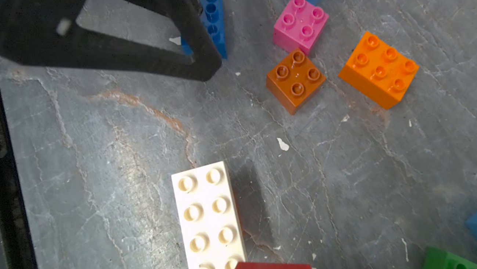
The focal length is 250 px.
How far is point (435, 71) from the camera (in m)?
0.208
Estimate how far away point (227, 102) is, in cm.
19.4
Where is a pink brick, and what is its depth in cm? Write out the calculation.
Location: (299, 25)
Endpoints: (280, 15), (318, 37)
Size in the image = sqrt((318 - 280)^2 + (37 - 15)^2) = 44 px
Actual size: about 3.2 cm
Depth = focal length * actual size / size in the image = 250 * 3.2 / 44 = 18.2 cm
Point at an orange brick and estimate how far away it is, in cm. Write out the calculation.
Location: (380, 73)
Endpoints: (352, 53), (406, 90)
Size in the image = sqrt((406 - 352)^2 + (90 - 53)^2) = 65 px
Actual size: about 4.7 cm
Depth = focal length * actual size / size in the image = 250 * 4.7 / 65 = 18.1 cm
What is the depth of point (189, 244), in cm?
13.8
